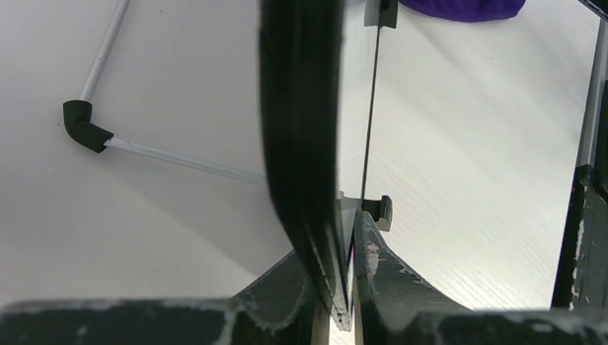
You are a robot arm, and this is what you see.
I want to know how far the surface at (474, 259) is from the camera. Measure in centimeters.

about 29.9 cm

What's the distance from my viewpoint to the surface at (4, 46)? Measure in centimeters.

about 19.8 cm

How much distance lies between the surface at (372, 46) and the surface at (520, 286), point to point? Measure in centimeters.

about 21.5 cm

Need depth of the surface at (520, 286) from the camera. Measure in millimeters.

about 316 mm

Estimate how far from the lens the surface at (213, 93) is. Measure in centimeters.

about 24.0 cm

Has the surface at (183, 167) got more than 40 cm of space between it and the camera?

no

